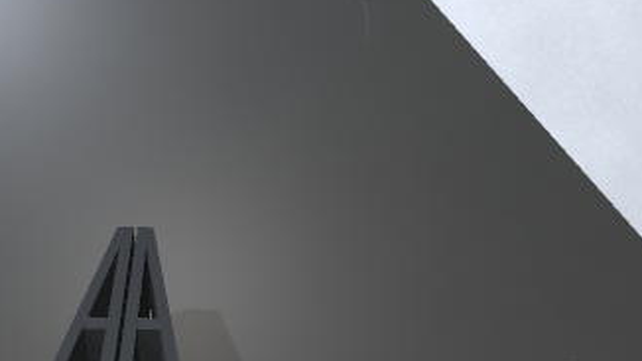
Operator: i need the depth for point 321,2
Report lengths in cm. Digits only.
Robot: 13.1
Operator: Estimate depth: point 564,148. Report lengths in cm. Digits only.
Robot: 14.0
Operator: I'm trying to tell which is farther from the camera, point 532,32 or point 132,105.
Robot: point 532,32
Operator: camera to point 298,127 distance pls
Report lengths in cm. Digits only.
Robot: 12.6
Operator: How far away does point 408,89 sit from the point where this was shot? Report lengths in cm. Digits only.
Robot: 13.3
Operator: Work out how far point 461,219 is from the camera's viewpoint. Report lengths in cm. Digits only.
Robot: 13.1
